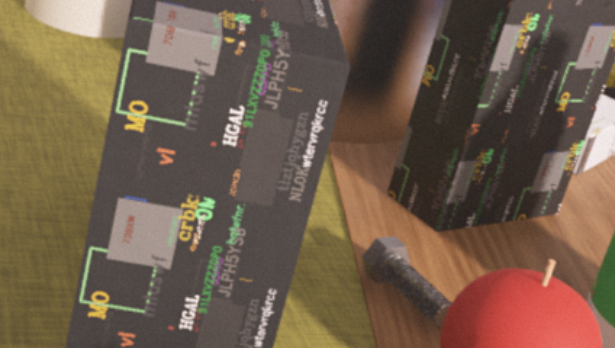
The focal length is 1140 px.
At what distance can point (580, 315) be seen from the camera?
41.9cm

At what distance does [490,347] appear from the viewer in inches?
16.19

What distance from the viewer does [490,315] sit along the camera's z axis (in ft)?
1.362

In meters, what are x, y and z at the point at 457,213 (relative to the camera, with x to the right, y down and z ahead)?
(0.076, 0.020, 0.577)

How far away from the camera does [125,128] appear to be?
304 millimetres

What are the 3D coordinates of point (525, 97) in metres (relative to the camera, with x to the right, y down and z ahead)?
(0.109, -0.038, 0.564)

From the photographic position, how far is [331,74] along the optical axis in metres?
0.302

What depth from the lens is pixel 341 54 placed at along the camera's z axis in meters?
0.307

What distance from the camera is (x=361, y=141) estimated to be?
65.6cm

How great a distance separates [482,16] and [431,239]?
11.3 centimetres

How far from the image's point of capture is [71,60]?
0.669 metres
